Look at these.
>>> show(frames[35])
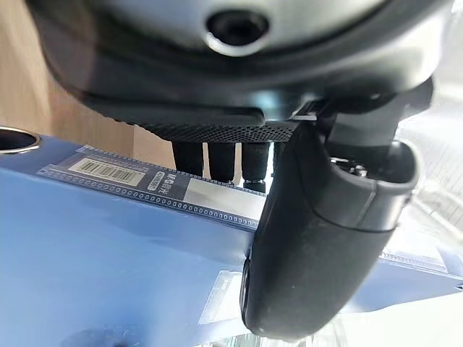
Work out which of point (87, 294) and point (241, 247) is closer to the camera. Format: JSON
{"value": "point (241, 247)"}
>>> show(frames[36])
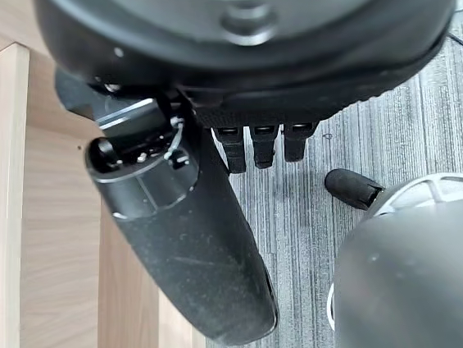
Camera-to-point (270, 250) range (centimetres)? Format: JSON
{"value_cm": 61.8}
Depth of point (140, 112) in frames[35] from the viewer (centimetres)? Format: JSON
{"value_cm": 6.4}
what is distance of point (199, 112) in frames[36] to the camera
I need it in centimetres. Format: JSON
{"value_cm": 6.6}
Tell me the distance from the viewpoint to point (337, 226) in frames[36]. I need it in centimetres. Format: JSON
{"value_cm": 55.4}
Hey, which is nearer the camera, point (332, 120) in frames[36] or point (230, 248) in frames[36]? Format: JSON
{"value": "point (230, 248) in frames[36]"}
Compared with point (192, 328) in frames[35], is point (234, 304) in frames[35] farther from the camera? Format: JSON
{"value": false}
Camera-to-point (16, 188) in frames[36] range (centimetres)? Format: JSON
{"value_cm": 31.1}
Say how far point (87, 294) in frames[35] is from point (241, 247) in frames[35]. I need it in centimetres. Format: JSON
{"value_cm": 10.1}
